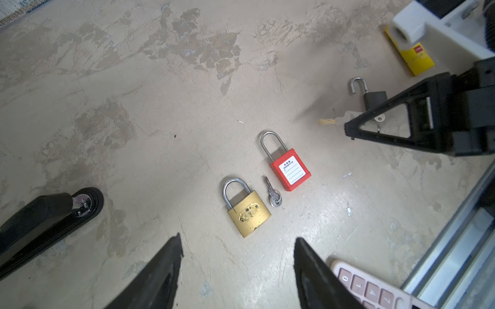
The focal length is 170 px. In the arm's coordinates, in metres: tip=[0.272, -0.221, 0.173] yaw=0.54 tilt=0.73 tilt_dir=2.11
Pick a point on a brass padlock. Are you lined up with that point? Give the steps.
Brass padlock: pixel (247, 213)
Spot straight below the gripper: (235, 219)
Error right in the picture ≈ 0.017 m
Error up in the picture ≈ 0.006 m
Picture right, in the arm's axes = (cos(yaw), sin(yaw)) = (cos(0.54), sin(0.54)) = (0.858, 0.514)
Picture up, in the arm's axes = (-sin(yaw), cos(yaw)) = (-0.514, 0.858)
Move = error right × picture right + error up × picture up = 0.017 × (0.858, 0.514) + 0.006 × (-0.514, 0.858) = (0.012, 0.014) m
Goal = tip + move = (0.272, -0.221) + (0.012, 0.014) = (0.284, -0.207) m
Distance to move = √(0.012² + 0.014²) = 0.018 m
Lined up (within 0.02 m)? 0.018 < 0.02, so yes
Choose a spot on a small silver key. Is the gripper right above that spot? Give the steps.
Small silver key: pixel (273, 192)
Spot straight below the gripper: (235, 219)
Error right in the picture ≈ 0.055 m
Error up in the picture ≈ 0.032 m
Picture right, in the arm's axes = (cos(yaw), sin(yaw)) = (cos(0.54), sin(0.54)) = (0.858, 0.514)
Picture up, in the arm's axes = (-sin(yaw), cos(yaw)) = (-0.514, 0.858)
Move = error right × picture right + error up × picture up = 0.055 × (0.858, 0.514) + 0.032 × (-0.514, 0.858) = (0.031, 0.056) m
Goal = tip + move = (0.272, -0.221) + (0.031, 0.056) = (0.303, -0.165) m
Distance to move = √(0.031² + 0.056²) = 0.064 m
Lined up (within 0.02 m)? 0.064 ≥ 0.02, so no
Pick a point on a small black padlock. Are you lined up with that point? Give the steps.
Small black padlock: pixel (375, 97)
Spot straight below the gripper: (235, 219)
Error right in the picture ≈ 0.230 m
Error up in the picture ≈ 0.173 m
Picture right, in the arm's axes = (cos(yaw), sin(yaw)) = (cos(0.54), sin(0.54)) = (0.858, 0.514)
Picture up, in the arm's axes = (-sin(yaw), cos(yaw)) = (-0.514, 0.858)
Move = error right × picture right + error up × picture up = 0.230 × (0.858, 0.514) + 0.173 × (-0.514, 0.858) = (0.108, 0.267) m
Goal = tip + move = (0.272, -0.221) + (0.108, 0.267) = (0.380, 0.046) m
Distance to move = √(0.108² + 0.267²) = 0.288 m
Lined up (within 0.02 m)? 0.288 ≥ 0.02, so no
